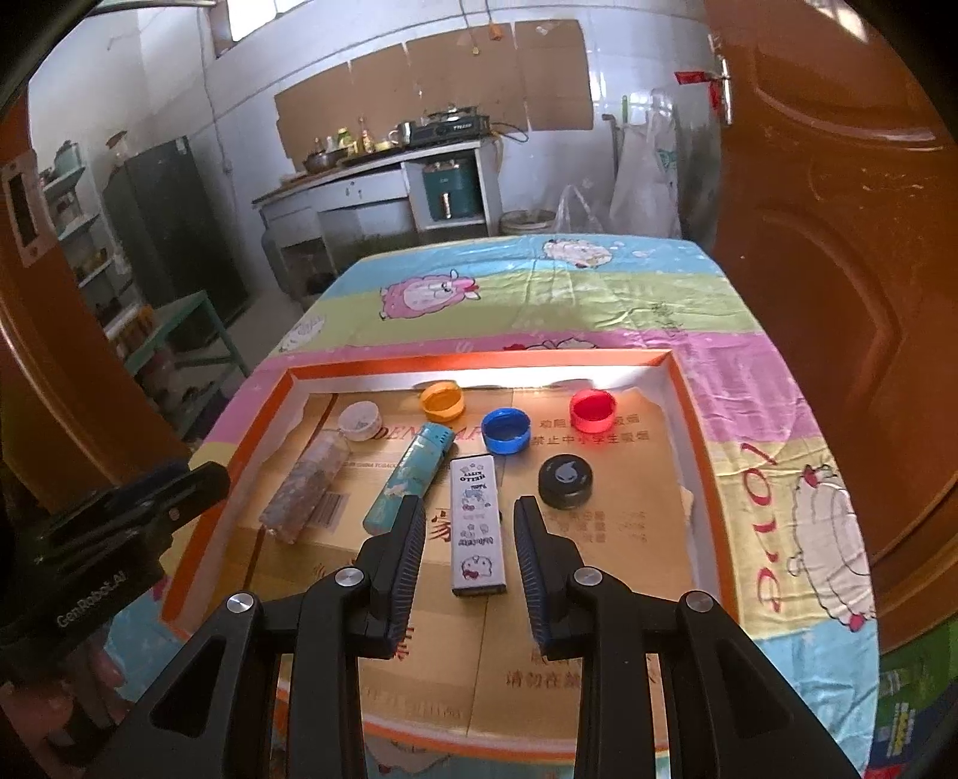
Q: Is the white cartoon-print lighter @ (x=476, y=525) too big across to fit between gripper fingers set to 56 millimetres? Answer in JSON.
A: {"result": false}
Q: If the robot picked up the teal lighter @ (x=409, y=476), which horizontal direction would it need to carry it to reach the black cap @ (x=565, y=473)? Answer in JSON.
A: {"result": "right"}
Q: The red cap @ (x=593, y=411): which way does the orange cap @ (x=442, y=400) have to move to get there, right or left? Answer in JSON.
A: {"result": "right"}
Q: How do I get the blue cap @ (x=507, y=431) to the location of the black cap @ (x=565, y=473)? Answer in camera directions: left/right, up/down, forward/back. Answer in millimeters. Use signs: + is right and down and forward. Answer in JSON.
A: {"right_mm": 28, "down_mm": 21, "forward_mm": -33}
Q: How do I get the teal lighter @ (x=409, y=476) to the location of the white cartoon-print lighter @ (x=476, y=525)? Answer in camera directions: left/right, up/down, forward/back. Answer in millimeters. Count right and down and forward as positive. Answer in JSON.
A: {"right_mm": 37, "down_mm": 19, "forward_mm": -28}
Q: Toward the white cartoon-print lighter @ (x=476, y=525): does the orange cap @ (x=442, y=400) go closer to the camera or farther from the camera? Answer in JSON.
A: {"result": "closer"}
